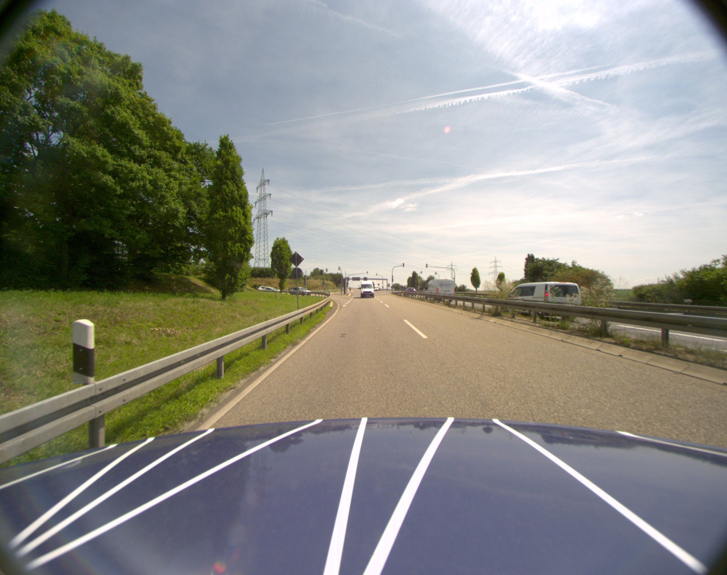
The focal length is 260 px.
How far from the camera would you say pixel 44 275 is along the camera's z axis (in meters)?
11.7

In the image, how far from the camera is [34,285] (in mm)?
10900

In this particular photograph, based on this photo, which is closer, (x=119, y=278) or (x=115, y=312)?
(x=115, y=312)

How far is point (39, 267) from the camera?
452 inches

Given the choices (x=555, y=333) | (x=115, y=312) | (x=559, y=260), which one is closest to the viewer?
(x=555, y=333)

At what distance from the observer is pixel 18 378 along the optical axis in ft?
14.4

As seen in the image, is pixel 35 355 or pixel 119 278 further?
pixel 119 278

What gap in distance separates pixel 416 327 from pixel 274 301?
16140 mm

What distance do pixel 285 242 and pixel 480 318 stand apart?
96.7 ft

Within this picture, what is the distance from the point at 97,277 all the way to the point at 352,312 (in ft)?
47.5

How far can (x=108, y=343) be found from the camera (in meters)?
6.31

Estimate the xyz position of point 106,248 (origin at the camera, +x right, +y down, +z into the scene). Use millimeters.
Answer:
(-14768, -2398, 14563)

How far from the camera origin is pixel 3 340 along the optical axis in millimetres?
5096

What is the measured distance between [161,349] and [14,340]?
2.47 m

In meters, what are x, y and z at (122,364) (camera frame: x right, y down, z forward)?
(-5.46, 1.67, 5.75)

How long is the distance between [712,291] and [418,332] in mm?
39674

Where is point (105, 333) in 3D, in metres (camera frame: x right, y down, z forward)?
(-7.00, 1.17, 6.91)

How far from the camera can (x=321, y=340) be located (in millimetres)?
8220

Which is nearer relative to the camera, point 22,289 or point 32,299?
point 32,299

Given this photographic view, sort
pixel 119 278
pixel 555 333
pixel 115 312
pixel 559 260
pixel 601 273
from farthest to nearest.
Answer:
pixel 559 260
pixel 601 273
pixel 119 278
pixel 115 312
pixel 555 333

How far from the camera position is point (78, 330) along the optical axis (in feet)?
21.7

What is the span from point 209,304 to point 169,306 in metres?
2.12

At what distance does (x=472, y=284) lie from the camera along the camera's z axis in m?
53.1
